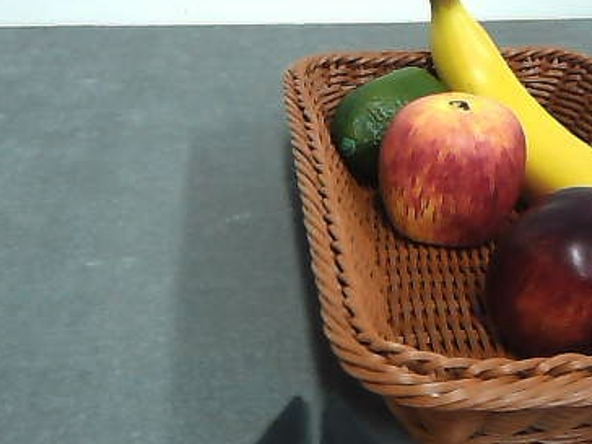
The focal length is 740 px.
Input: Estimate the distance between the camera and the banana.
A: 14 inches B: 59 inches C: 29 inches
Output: A
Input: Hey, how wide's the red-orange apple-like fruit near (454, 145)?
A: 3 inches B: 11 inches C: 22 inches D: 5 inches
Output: A
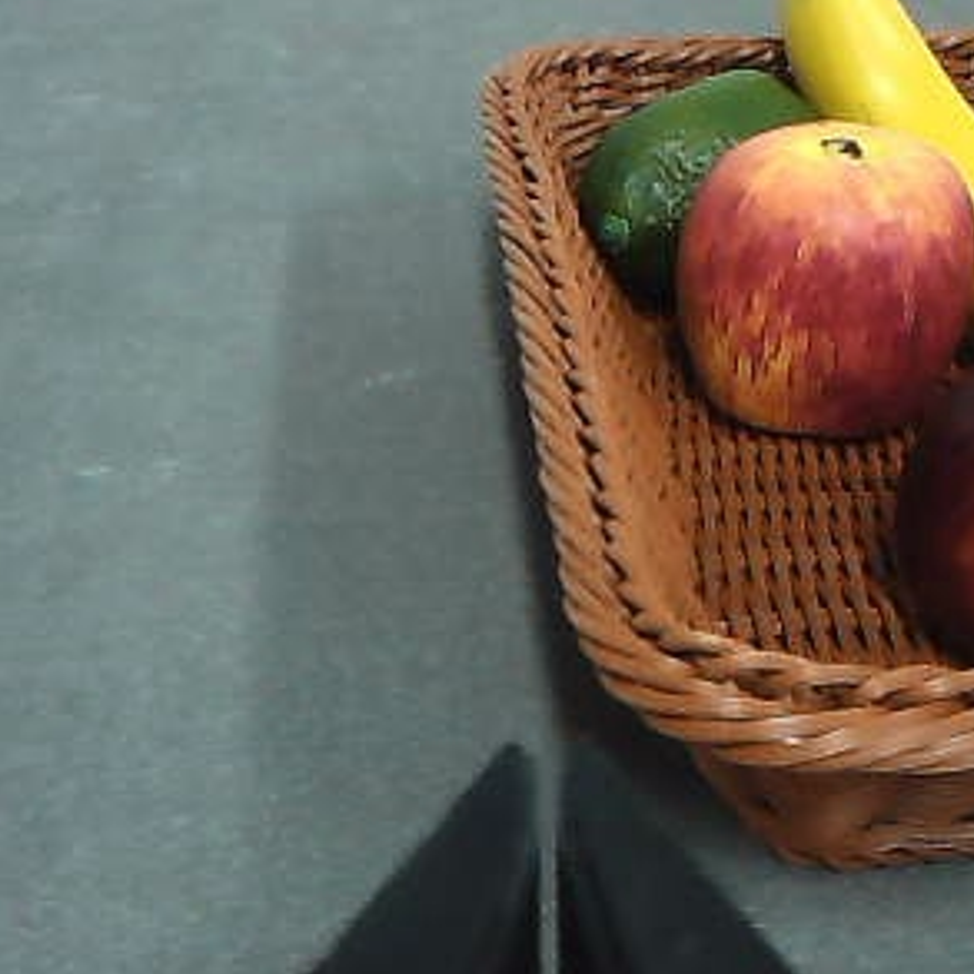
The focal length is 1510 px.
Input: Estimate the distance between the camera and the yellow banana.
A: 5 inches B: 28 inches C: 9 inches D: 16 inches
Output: D
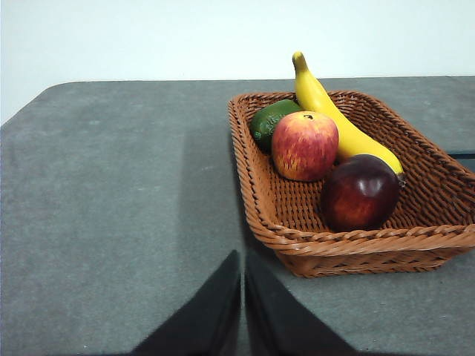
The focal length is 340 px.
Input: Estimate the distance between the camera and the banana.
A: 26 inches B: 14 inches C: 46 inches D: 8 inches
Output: B
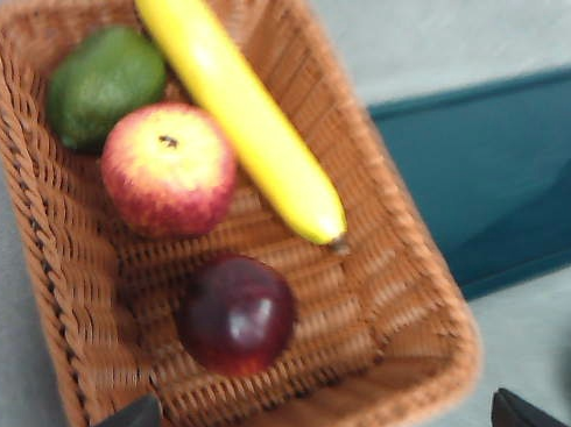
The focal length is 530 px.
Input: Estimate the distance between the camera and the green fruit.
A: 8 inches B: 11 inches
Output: B
